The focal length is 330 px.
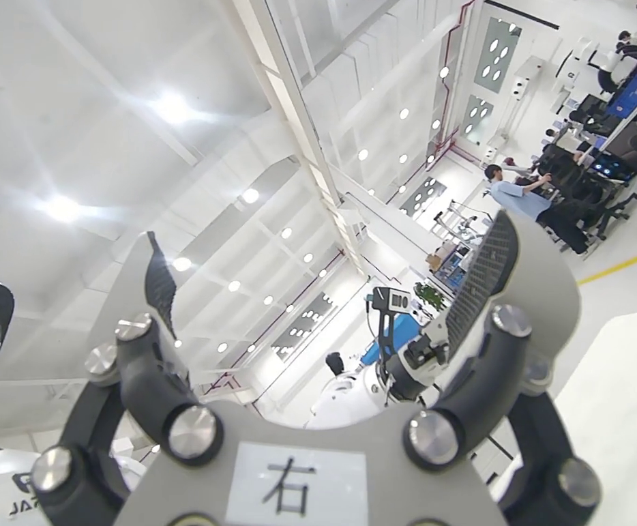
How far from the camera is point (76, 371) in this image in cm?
494.0

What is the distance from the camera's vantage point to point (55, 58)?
2.002 metres

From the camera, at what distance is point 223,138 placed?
3.605 m

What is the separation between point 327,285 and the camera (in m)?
7.719

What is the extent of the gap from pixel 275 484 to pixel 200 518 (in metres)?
0.014

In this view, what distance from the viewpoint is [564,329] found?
9.1 cm

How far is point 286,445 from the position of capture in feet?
0.227

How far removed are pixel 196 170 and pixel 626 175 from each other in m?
4.825

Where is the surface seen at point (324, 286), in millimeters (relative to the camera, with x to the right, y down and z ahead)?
(225, 515, 7718)

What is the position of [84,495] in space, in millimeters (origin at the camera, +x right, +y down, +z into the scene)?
(-49, 50, 69)

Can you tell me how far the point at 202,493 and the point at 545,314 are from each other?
0.093 m

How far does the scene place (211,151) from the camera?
140.38 inches

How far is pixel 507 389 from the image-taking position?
0.079 m

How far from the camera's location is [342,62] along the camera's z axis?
3.720 meters

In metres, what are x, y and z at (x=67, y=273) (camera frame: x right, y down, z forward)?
(-2.850, 0.143, 3.556)
